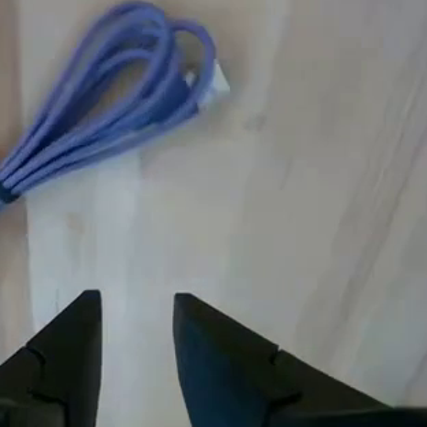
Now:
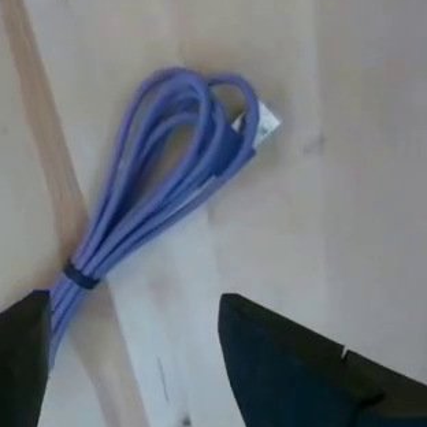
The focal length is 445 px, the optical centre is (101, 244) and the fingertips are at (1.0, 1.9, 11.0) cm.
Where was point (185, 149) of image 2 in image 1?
[133, 87]
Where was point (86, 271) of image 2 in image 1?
[7, 183]
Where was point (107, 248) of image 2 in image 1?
[33, 165]
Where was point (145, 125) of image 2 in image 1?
[100, 51]
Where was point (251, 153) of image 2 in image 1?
[194, 110]
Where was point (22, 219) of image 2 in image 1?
out of view
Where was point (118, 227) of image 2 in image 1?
[49, 147]
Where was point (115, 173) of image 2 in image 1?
[59, 91]
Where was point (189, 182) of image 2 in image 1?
[129, 121]
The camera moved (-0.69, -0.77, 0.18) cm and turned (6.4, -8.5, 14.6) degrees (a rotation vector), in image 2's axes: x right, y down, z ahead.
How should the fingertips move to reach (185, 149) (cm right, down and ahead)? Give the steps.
Same point in image 1: (133, 87)
Lens distortion: small
With the camera's turn undone = (133, 87) rotated by (-6.4, 8.5, -14.6) degrees = (164, 127)
Shift in y = 127 - 149 = -22 px
Pixels from centre = 127 - 244 = -117 px
Depth = (focal length * move down - pixels from centre * move ahead) / shift = (445 * (-0.77) - (-117) * 0.18) / (-22) = (-342.65 - (-21.06)) / (-22) = -321.59 / (-22) = 14.6 cm
Right of the camera = (x - centre x) * depth / focal length = (185 - 101) * 14.6 / 445 = 2.8 cm
Down from the camera = (y - centre y) * depth / focal length = (149 - 244) * 14.6 / 445 = -3.1 cm
Offset = (right, down, depth) - fingertips = (2.8, -3.1, 14.6) - (1.0, 1.9, 11.0) = (1.8, -5.0, 3.6) cm
If I closed now, would that point be between the fingertips? no
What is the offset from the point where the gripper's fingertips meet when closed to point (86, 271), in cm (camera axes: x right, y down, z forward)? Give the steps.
Same point in image 1: (7, 183)
Lens distortion: small
With the camera's turn undone = (7, 183) rotated by (-6.4, 8.5, -14.6) degrees = (68, 250)
Shift in y = 250 - 271 = -21 px
Pixels from centre = 250 - 244 = 6 px
Depth = (focal length * move down - pixels from centre * move ahead) / shift = (445 * (-0.77) - 6 * 0.18) / (-21) = (-342.65 - 1.08) / (-21) = -343.73 / (-21) = 16.4 cm
Right of the camera = (x - centre x) * depth / focal length = (86 - 101) * 16.4 / 445 = -0.6 cm
Down from the camera = (y - centre y) * depth / focal length = (271 - 244) * 16.4 / 445 = 1.0 cm
Offset = (right, down, depth) - fingertips = (-0.6, 1.0, 16.4) - (1.0, 1.9, 11.0) = (-1.6, -0.9, 5.4) cm
If I closed now, would that point be between the fingertips? no
